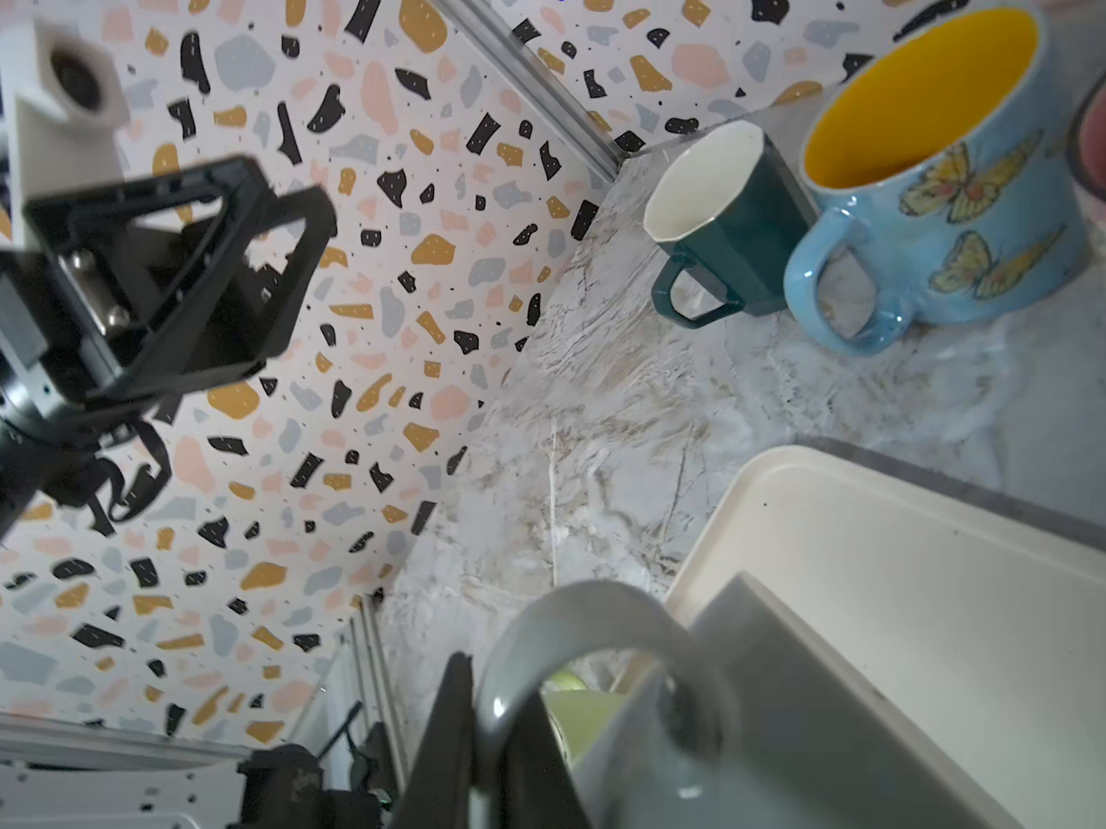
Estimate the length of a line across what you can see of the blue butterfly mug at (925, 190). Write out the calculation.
Actual size ≈ 13.1 cm
Opposite edges: (884, 56), (966, 321)
Size in pixels = √((966 - 884)² + (321 - 56)²) = 277 px
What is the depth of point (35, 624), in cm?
59.7
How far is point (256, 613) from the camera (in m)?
0.689
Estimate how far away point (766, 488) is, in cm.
29.8
